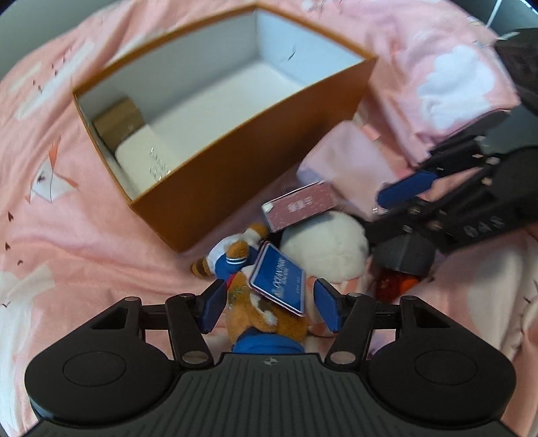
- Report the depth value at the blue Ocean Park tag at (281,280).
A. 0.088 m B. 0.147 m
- B
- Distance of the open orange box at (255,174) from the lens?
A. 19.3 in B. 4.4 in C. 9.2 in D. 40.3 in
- C
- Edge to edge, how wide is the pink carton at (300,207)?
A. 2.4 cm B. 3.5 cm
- A
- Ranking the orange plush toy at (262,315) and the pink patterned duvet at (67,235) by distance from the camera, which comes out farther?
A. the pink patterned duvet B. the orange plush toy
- A
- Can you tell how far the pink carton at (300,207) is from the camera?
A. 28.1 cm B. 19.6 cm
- B
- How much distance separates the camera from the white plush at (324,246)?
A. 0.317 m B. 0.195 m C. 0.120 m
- B
